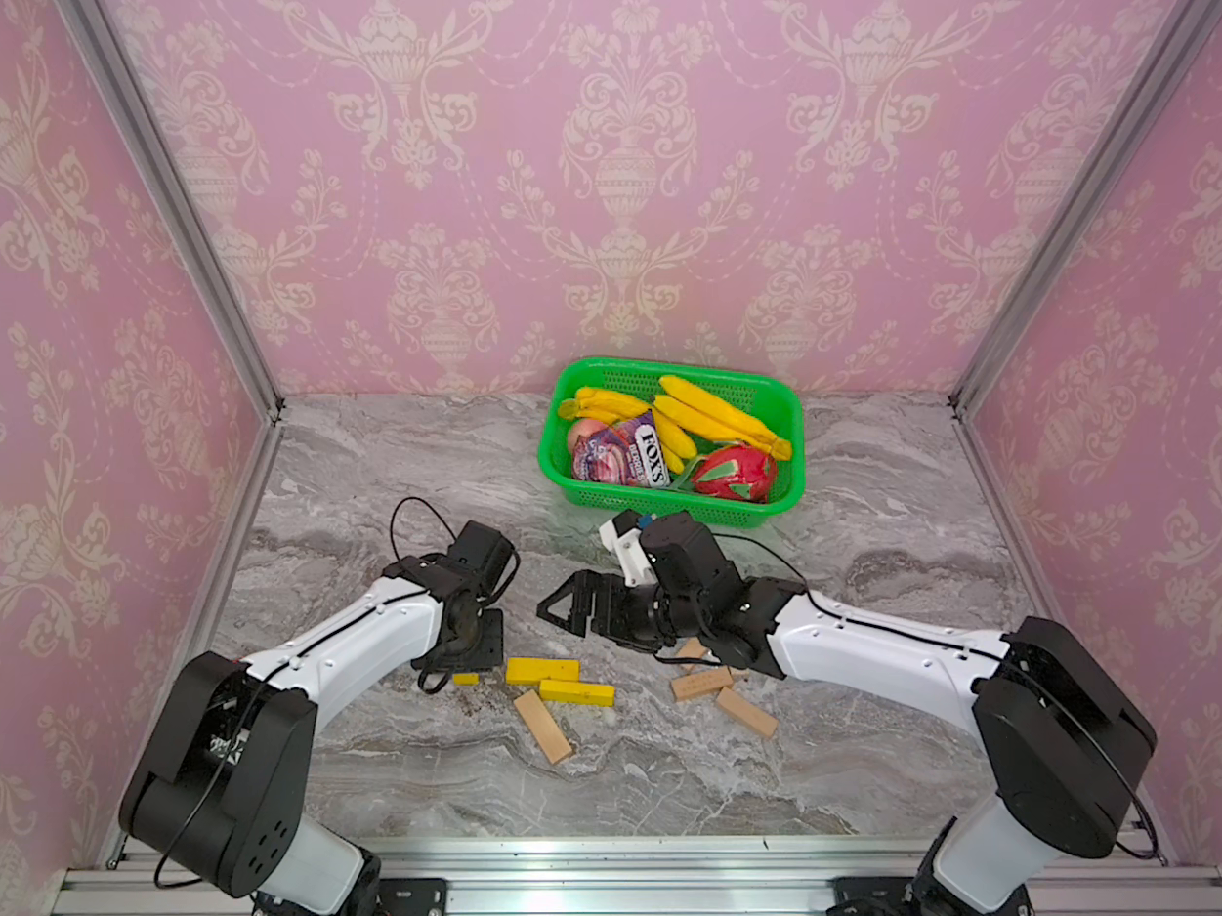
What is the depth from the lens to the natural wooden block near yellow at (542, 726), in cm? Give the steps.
Actual size ≈ 9.0 cm
Edge pixels: (520, 693), (563, 758)
Apparent size = sqrt((563 - 520)^2 + (758 - 693)^2) = 78 px
Focal length ≈ 730 px
Distance from the camera = focal length * actual size / apparent size = 730 * 9.0 / 78 = 84.2 cm
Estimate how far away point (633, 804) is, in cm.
82.8
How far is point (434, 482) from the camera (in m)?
1.123
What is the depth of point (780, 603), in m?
0.634
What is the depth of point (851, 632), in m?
0.567
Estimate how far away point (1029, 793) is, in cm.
46.6
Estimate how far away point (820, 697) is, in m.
0.906
